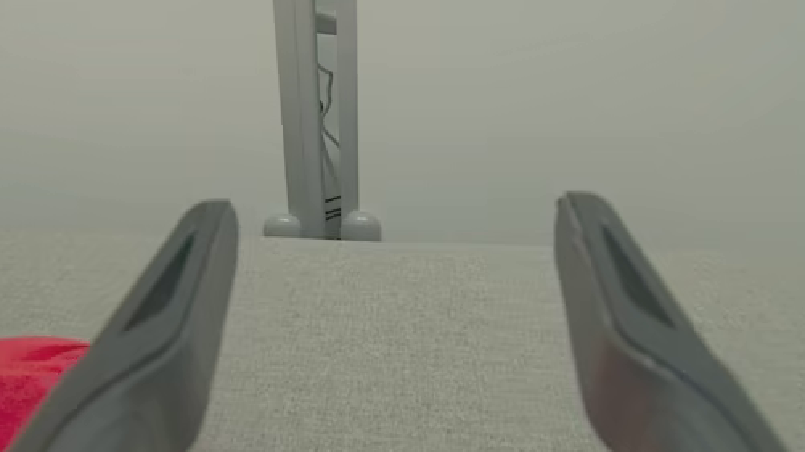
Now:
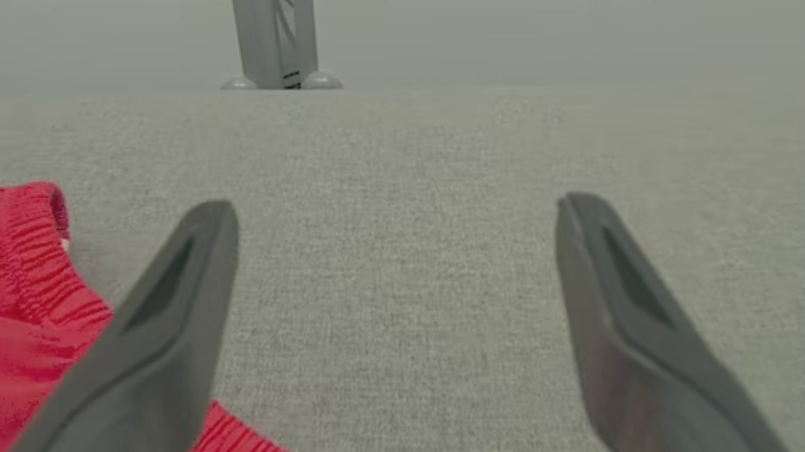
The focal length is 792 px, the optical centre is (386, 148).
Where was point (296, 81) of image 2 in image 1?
[336, 217]
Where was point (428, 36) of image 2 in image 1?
[464, 181]
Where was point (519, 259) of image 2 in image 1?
[555, 434]
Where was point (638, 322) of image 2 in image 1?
on the gripper
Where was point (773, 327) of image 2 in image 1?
out of view
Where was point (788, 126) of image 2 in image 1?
out of view
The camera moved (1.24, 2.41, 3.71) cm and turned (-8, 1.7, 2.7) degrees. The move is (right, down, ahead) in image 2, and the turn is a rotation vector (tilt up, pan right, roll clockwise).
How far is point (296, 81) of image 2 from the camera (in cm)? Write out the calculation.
Match in image 1: (336, 217)
Lens distortion: small
Corrected for the turn = (336, 217) rotated by (8, -1.7, -2.7) degrees = (313, 109)
Shift in y = 109 − 81 = 28 px
Pixels from centre = 109 − 148 = -39 px
Depth = (focal length × move down − pixels from centre × move ahead) ÷ shift = (792 × 2.41 − (-39) × 3.71) ÷ 28 = (1908.72 − (-144.69)) ÷ 28 = 2053.41 ÷ 28 = 73.3 cm
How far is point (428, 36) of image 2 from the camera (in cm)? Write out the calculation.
Match in image 1: (464, 181)
Lens distortion: small
Corrected for the turn = (464, 181) rotated by (8, -1.7, -2.7) degrees = (439, 67)
Shift in y = 67 − 36 = 31 px
Pixels from centre = 67 − 148 = -81 px
Depth = (focal length × move down − pixels from centre × move ahead) ÷ shift = (792 × 2.41 − (-81) × 3.71) ÷ 31 = (1908.72 − (-300.51)) ÷ 31 = 2209.23 ÷ 31 = 71.3 cm
